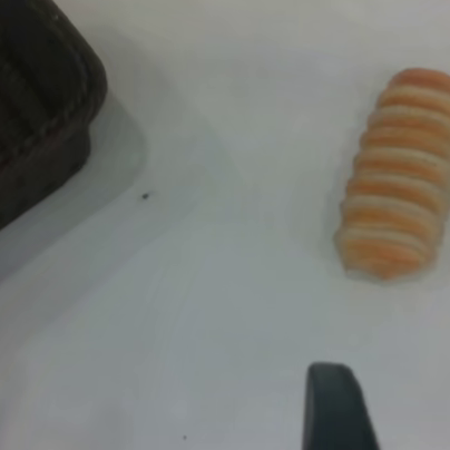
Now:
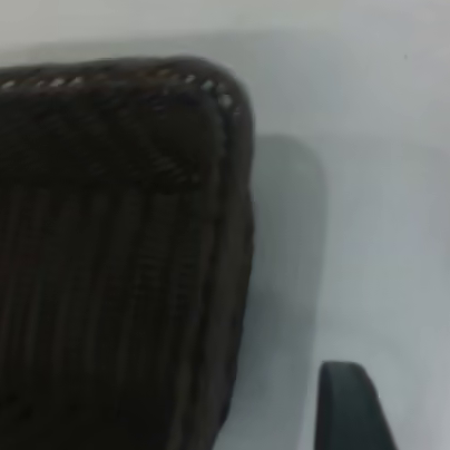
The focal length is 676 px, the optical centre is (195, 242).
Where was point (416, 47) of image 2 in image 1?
[296, 93]
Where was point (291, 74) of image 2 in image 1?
[207, 100]
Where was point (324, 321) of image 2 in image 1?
[221, 273]
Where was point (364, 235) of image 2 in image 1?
[254, 215]
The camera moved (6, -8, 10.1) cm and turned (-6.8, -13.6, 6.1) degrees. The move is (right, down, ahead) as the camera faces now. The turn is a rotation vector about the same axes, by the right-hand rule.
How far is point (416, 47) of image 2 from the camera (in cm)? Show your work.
Same point in image 1: (296, 93)
Lens distortion: small
With the camera's turn undone = (296, 93) rotated by (6.8, 13.6, -6.1) degrees = (453, -27)
Disparity in y = -27 − 47 = -74 px
Pixels from centre = -27 − 242 = -269 px
Depth = (focal length × move down − pixels from centre × move ahead) ÷ disparity = (676 × (-8) − (-269) × 10.1) ÷ (-74) = (-5408 − (-2716.9)) ÷ (-74) = -2691.1 ÷ (-74) = 36.4 cm
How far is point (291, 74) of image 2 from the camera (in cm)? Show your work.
Same point in image 1: (207, 100)
Lens distortion: small
With the camera's turn undone = (207, 100) rotated by (6.8, 13.6, -6.1) degrees = (353, -2)
Disparity in y = -2 − 74 = -76 px
Pixels from centre = -2 − 242 = -244 px
Depth = (focal length × move down − pixels from centre × move ahead) ÷ disparity = (676 × (-8) − (-244) × 10.1) ÷ (-76) = (-5408 − (-2464.4)) ÷ (-76) = -2943.6 ÷ (-76) = 38.7 cm
